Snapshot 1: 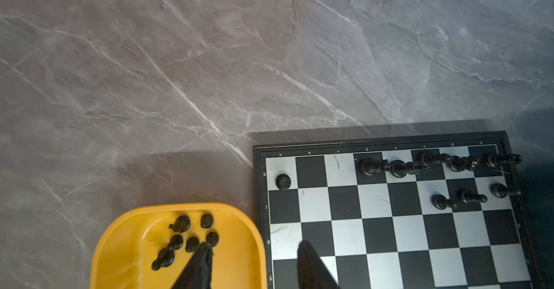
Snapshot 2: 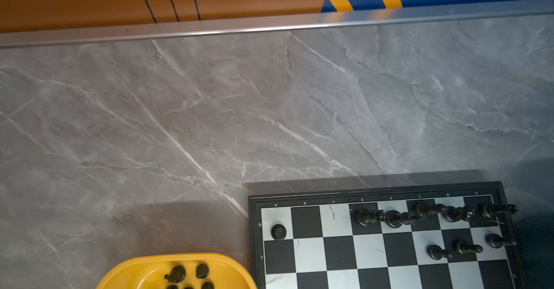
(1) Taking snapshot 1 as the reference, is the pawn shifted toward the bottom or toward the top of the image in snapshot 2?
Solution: Toward the bottom
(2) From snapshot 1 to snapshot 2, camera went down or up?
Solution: Up
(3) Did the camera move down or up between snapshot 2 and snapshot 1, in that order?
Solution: Down
